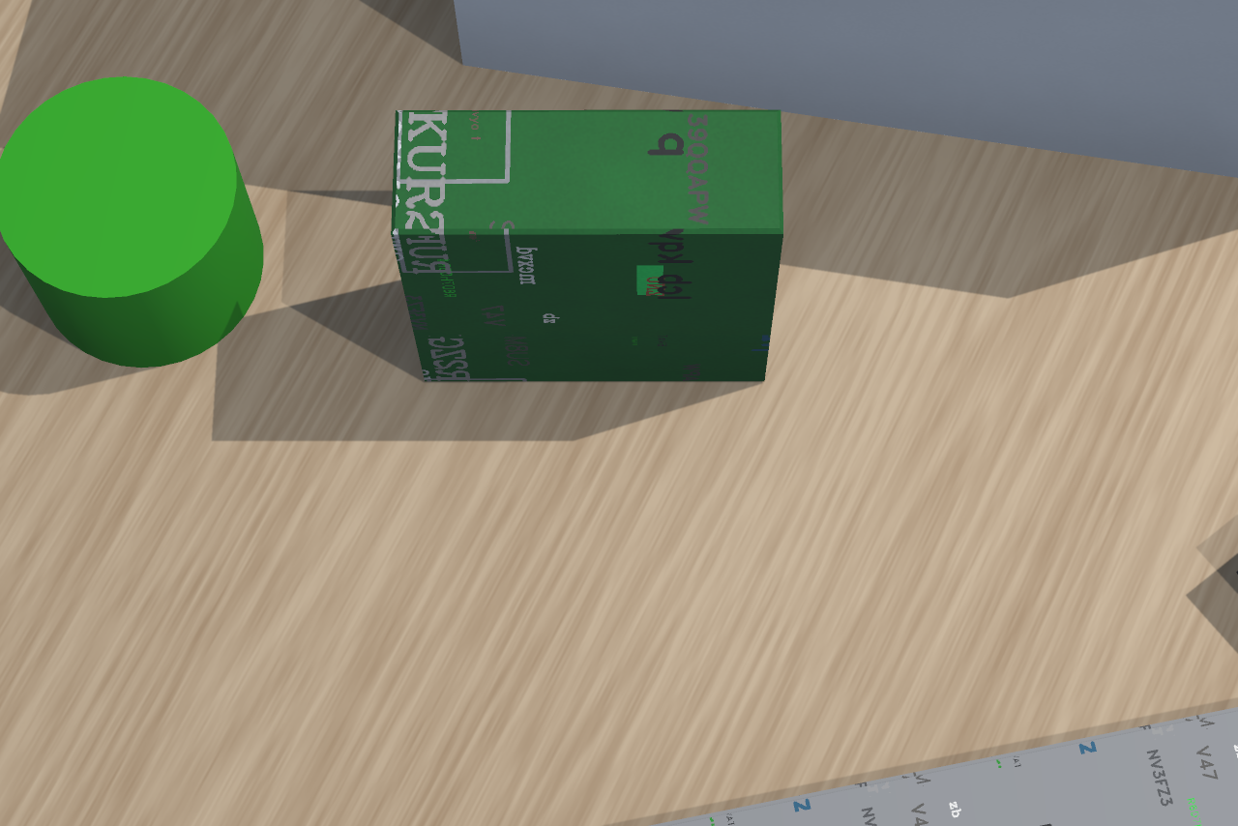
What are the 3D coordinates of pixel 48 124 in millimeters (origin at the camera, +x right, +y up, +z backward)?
(-118, 60, -518)

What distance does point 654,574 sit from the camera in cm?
52.4

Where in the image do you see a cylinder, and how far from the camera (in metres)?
(131,221), 0.510 metres

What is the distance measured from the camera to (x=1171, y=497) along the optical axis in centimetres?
52.9

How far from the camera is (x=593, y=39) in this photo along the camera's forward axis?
54.4 cm

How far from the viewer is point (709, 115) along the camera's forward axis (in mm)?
473

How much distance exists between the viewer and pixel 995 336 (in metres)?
0.542

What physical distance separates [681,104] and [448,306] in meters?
0.093

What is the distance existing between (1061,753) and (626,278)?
0.408ft

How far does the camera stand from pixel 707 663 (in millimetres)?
518

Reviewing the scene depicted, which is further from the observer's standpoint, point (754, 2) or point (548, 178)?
point (754, 2)

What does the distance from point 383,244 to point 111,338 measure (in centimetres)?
6.4

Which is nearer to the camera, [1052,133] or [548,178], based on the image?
[548,178]

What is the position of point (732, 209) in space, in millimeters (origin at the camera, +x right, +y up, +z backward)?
(21, 38, -466)

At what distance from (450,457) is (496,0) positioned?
9.8 cm

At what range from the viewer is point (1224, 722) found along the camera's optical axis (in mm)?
485

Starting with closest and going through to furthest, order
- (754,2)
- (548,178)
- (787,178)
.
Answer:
(548,178)
(754,2)
(787,178)

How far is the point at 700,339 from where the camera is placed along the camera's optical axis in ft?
1.689
